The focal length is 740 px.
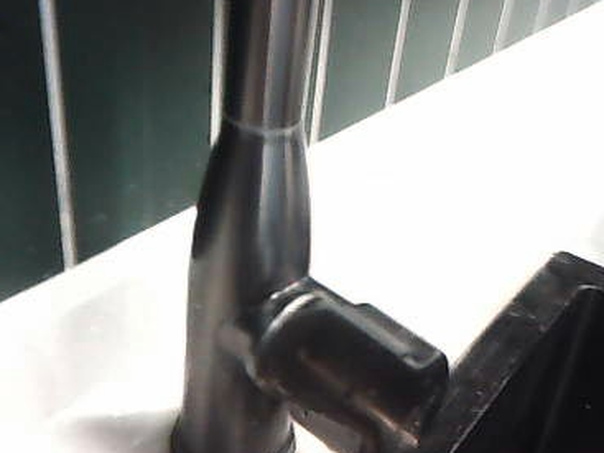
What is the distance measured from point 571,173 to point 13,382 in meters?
0.411

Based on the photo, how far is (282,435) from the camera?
281 mm

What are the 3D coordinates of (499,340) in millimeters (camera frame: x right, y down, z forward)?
(97, 56, 363)

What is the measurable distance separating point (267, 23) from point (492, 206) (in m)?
0.324

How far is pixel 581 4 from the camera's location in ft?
2.223

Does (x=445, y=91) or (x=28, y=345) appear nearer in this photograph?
(x=28, y=345)

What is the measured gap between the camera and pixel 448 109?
51.8cm

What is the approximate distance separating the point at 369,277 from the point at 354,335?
0.192 m

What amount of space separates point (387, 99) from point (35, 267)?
0.244 m

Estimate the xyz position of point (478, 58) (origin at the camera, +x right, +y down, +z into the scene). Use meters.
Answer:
(0.128, -0.122, 0.534)

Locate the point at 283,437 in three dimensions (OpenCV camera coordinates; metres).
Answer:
(-0.007, 0.079, 0.283)

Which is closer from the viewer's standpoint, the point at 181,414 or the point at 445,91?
the point at 181,414

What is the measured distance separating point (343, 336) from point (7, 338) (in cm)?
12.2

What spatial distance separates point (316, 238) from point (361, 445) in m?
0.231

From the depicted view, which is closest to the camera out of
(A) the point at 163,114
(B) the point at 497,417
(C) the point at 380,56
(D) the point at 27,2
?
(D) the point at 27,2

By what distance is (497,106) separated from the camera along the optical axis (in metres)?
0.583

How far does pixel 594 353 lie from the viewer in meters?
0.415

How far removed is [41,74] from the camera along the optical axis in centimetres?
24.7

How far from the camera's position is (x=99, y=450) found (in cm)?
29.0

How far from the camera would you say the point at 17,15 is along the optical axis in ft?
0.762

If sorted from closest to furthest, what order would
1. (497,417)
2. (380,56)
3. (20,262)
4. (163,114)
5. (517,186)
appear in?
(20,262) → (163,114) → (497,417) → (380,56) → (517,186)

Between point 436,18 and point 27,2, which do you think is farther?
point 436,18

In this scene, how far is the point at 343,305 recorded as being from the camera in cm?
23.5
